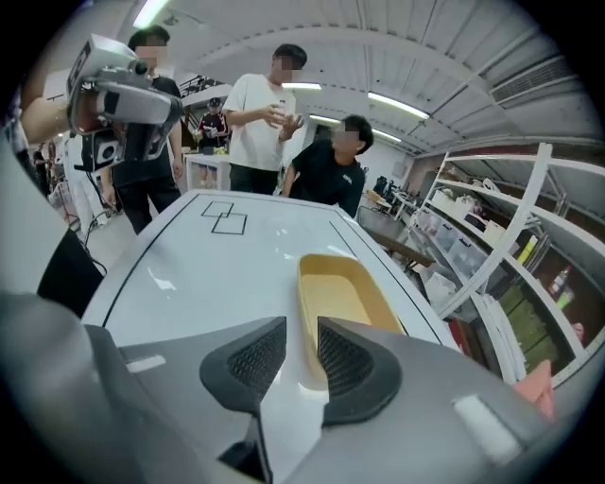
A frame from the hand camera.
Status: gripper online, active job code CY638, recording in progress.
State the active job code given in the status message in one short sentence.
The active job code is CY638.
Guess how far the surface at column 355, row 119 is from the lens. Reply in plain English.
Looking through the camera, the surface at column 355, row 119 is about 63.3 centimeters away.
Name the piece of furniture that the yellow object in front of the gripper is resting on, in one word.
Table
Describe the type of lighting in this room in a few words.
Bright overhead tube lights
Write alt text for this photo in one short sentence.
A gripper reaches toward a yellow tray on a white table while people stand nearby.
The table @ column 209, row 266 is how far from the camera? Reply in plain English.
The distance between the camera and the table @ column 209, row 266 comes out to 21.1 centimeters.
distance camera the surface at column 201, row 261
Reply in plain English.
Relative to the camera, the surface at column 201, row 261 sits at a depth of 21.3 centimeters.
